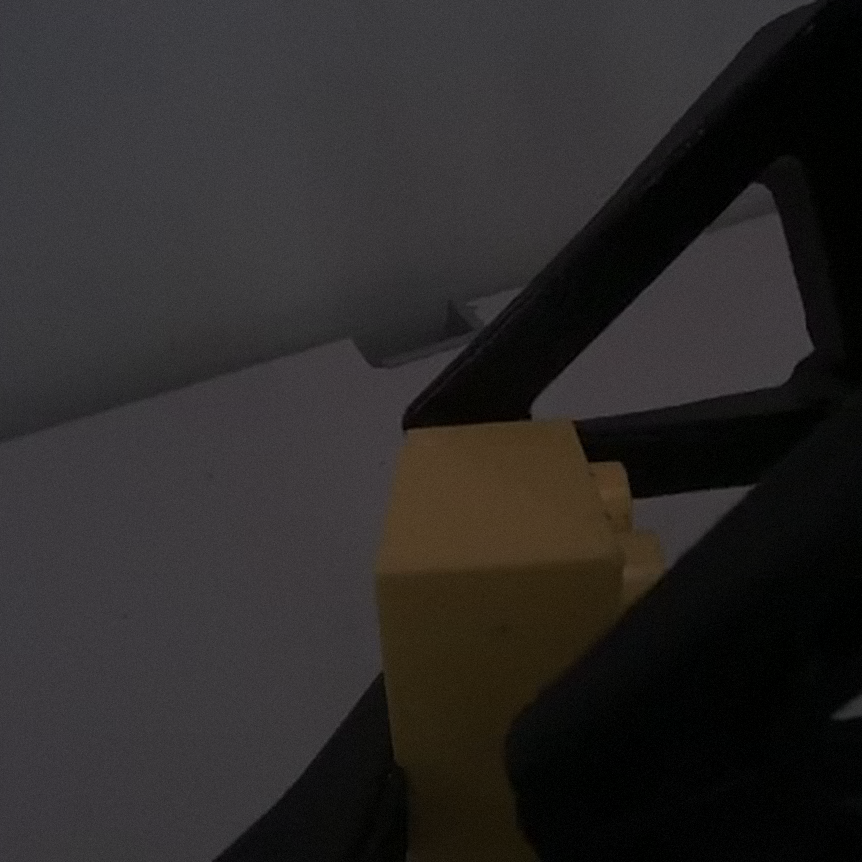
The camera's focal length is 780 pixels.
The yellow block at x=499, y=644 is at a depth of 0.066m.
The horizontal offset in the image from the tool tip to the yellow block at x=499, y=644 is 0.003m to the left.
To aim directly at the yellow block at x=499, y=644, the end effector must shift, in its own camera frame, up.
